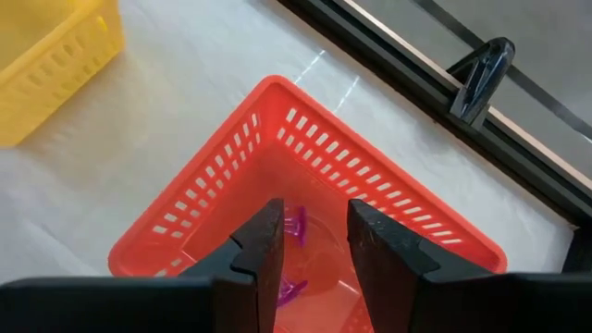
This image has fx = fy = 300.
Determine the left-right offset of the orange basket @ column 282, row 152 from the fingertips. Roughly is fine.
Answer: left by 2 centimeters
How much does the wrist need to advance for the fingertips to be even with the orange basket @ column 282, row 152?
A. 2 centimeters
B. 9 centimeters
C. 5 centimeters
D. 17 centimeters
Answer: B. 9 centimeters
